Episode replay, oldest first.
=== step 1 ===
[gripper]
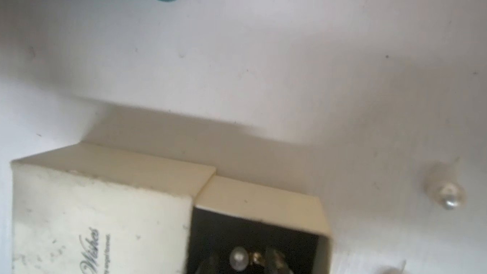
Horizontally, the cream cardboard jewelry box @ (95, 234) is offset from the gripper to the left.
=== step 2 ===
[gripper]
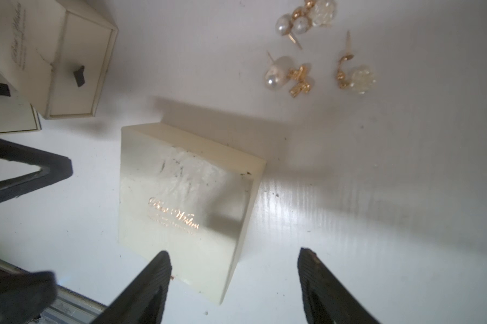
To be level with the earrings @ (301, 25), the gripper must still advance 0.058 meters.
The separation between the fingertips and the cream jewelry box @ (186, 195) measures 0.042 meters.
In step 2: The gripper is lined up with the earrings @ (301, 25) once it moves 0.039 meters to the right and 0.105 meters up.
